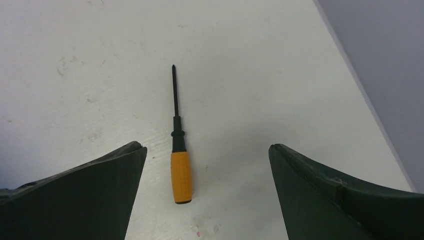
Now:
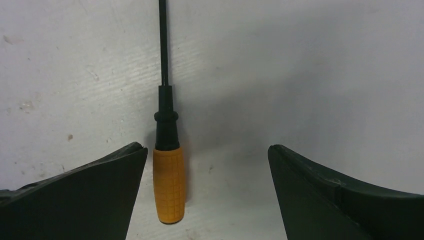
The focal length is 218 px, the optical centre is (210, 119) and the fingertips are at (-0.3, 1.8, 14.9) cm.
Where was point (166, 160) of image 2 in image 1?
[177, 157]
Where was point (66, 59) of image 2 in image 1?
[120, 108]
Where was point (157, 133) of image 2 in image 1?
[172, 144]
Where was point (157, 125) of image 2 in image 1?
[172, 139]
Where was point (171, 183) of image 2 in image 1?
[183, 172]
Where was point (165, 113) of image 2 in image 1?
[177, 131]
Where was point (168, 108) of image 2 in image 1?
[178, 128]
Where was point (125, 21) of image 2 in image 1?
[155, 86]
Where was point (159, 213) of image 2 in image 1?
[174, 195]
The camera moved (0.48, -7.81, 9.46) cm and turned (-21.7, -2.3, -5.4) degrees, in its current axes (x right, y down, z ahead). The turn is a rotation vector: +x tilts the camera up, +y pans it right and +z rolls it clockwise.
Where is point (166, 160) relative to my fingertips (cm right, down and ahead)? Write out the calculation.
Same point in image 1: (177, 157)
Lens distortion: small
Corrected for the turn = (177, 157) rotated by (21.7, 2.3, 5.4) degrees = (186, 71)
Shift in y = 71 - 160 = -89 px
Pixels from centre = 71 - 119 = -48 px
Depth = (focal length × move down - pixels from centre × move ahead) / shift = (218 × (-7.81) - (-48) × 9.46) / (-89) = (-1702.58 - (-454.08)) / (-89) = -1248.5 / (-89) = 14.0 cm
Right of the camera = (x - centre x) × depth / focal length = (166 - 210) × 14.0 / 218 = -2.8 cm
Down from the camera = (y - centre y) × depth / focal length = (160 - 119) × 14.0 / 218 = 2.6 cm
Offset = (right, down, depth) - fingertips = (-2.8, 2.6, 14.0) - (-0.3, 1.8, 14.9) = (-2.5, 0.8, -0.9) cm
Between the fingers? maybe
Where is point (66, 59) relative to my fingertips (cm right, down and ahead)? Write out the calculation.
Same point in image 1: (120, 108)
Lens distortion: small
Corrected for the turn = (120, 108) rotated by (21.7, 2.3, 5.4) degrees = (127, 11)
Shift in x = 127 - 66 = 61 px
Pixels from centre = 127 - 210 = -83 px
Depth = (focal length × move right - pixels from centre × move ahead) / shift = (218 × 0.48 - (-83) × 9.46) / 61 = (104.64 - (-785.18)) / 61 = 889.82 / 61 = 14.6 cm
Right of the camera ≈ -9.8 cm
Down from the camera ≈ -4.1 cm
Offset = (right, down, depth) - fingertips = (-9.8, -4.1, 14.6) - (-0.3, 1.8, 14.9) = (-9.5, -5.9, -0.3) cm
Between the fingers? no
